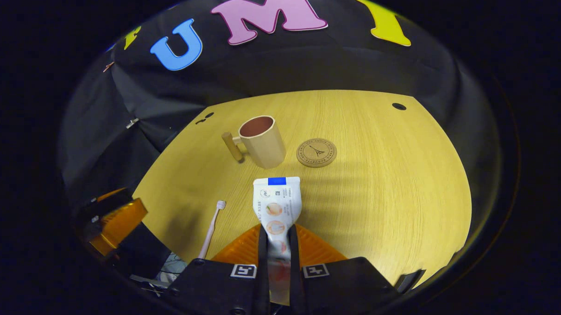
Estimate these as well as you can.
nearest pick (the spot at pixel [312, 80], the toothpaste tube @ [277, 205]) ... toothpaste tube @ [277, 205]
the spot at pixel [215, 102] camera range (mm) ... 720
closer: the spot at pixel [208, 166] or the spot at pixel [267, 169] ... spot at pixel [267, 169]
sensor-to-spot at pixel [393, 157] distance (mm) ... 263
